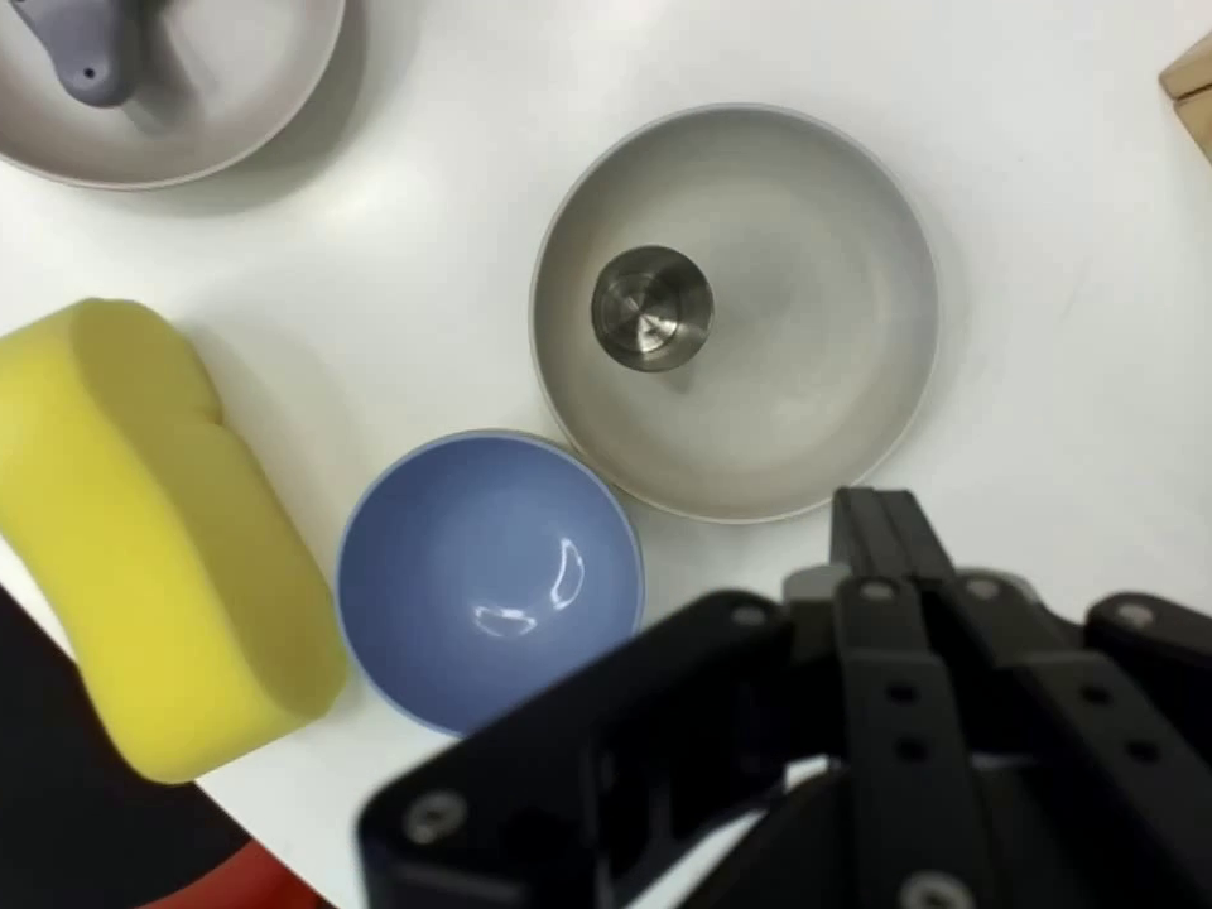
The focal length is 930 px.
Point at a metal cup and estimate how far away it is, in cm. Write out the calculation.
Position in the image: (652, 309)
Endpoints: (652, 246), (652, 373)
Size in the image = 373 - 246 = 127 px
Physical size: about 6.1 cm
Depth = focal length * physical size / size in the image = 930 * 6.1 / 127 = 44.7 cm
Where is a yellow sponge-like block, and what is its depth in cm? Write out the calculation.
Position in the image: (90, 504)
Endpoints: (23, 327), (271, 741)
Size in the image = sqrt((271 - 23)^2 + (741 - 327)^2) = 483 px
Physical size: about 21.1 cm
Depth = focal length * physical size / size in the image = 930 * 21.1 / 483 = 40.6 cm
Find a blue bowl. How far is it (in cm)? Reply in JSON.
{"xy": [482, 581], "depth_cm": 51.3}
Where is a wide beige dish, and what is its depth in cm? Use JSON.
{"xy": [822, 317], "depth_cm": 53.8}
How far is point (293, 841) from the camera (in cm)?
54.5
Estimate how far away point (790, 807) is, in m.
0.092
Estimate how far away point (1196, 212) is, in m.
0.557
